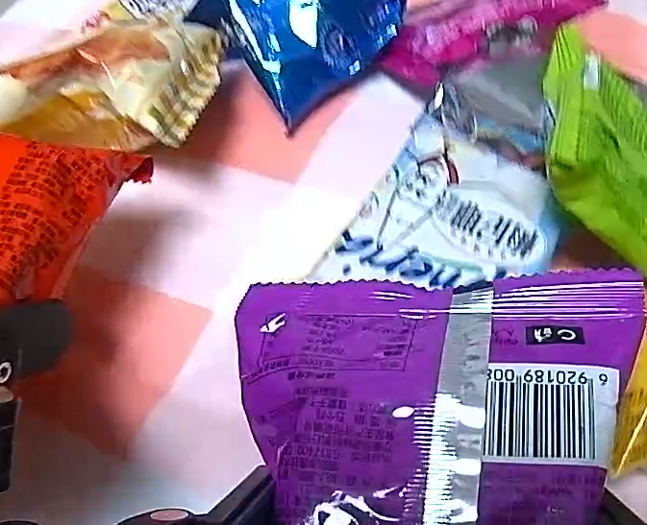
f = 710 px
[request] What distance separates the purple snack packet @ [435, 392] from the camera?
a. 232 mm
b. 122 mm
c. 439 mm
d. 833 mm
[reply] b. 122 mm
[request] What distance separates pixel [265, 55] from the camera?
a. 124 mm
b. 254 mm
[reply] b. 254 mm
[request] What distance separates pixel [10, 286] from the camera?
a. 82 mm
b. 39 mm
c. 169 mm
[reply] c. 169 mm
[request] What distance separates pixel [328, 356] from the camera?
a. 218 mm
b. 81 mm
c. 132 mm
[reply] c. 132 mm
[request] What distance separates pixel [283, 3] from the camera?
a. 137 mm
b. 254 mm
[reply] b. 254 mm
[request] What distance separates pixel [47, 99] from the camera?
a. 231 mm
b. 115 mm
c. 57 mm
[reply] a. 231 mm
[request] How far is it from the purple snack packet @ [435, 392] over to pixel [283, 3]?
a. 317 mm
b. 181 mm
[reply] b. 181 mm
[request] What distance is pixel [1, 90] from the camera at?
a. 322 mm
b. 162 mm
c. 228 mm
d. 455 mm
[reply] c. 228 mm
